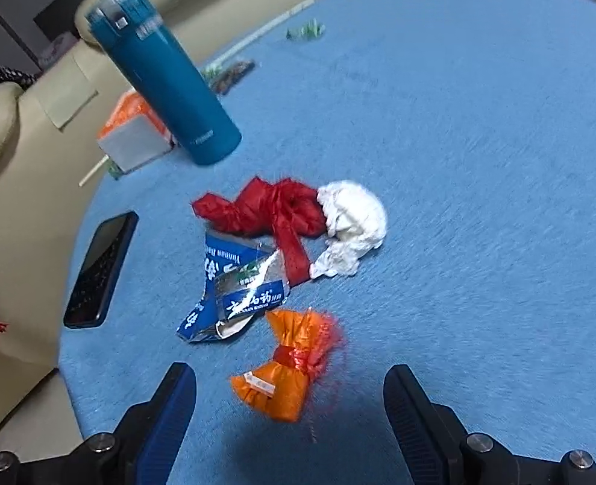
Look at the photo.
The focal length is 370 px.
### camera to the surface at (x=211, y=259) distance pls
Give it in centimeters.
28.9cm

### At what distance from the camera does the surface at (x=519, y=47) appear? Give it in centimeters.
33.3cm

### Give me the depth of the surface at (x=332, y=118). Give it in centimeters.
36.7cm

